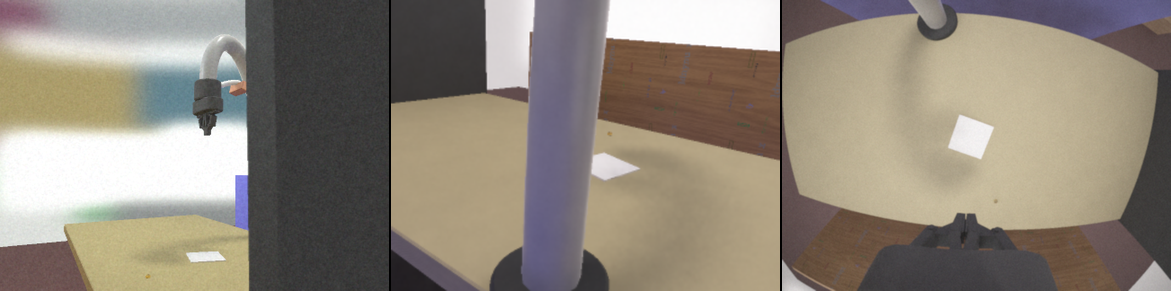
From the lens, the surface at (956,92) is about 39.6 cm away.
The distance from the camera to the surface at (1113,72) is 38.1 cm.
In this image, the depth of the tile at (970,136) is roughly 42.3 cm.
